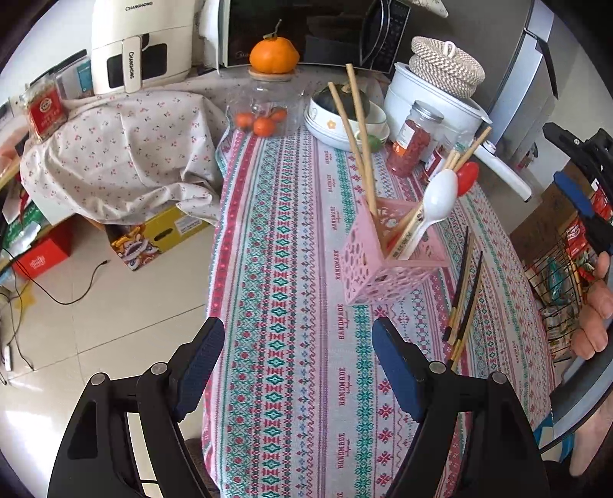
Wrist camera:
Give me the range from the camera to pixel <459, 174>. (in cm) 18 cm
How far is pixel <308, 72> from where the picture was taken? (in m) 0.43 m
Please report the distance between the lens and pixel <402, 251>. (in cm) 22 cm
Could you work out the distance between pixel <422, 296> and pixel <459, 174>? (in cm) 16 cm
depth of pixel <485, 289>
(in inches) 12 in
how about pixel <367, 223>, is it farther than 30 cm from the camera no
